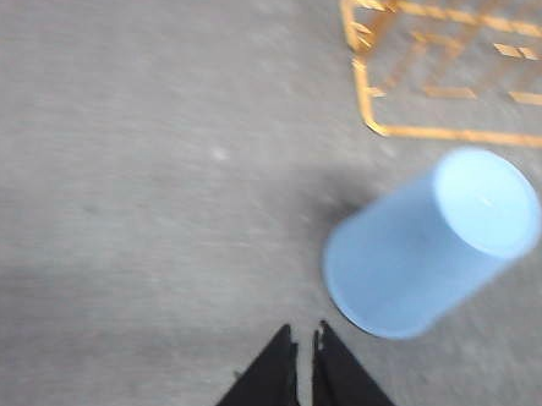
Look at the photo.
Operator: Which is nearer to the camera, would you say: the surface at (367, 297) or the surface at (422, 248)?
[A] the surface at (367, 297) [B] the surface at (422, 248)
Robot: [B]
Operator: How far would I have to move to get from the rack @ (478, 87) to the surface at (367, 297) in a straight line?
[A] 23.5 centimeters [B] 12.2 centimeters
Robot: [A]
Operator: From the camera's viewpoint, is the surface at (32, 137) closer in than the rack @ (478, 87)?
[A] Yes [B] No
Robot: [A]
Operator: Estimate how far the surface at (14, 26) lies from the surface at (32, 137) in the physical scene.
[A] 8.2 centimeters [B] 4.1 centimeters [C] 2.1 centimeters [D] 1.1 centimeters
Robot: [A]
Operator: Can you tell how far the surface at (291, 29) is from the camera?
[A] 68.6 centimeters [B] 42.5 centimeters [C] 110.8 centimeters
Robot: [B]
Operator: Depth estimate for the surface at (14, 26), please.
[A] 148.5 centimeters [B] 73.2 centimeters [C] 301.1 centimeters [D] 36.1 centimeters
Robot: [D]
